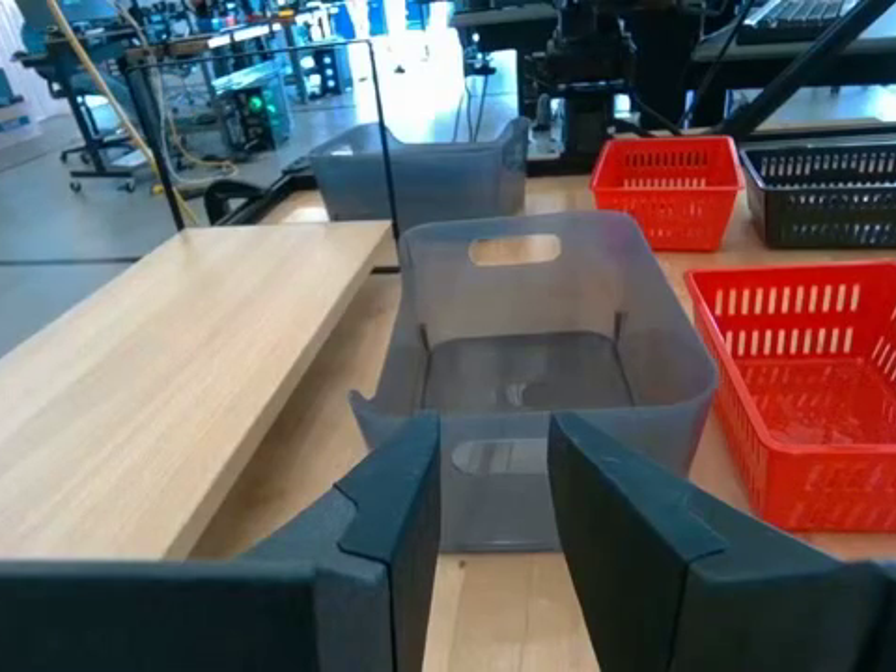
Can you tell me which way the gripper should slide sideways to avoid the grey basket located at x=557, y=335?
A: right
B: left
B
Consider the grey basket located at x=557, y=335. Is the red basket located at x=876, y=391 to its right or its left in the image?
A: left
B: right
B
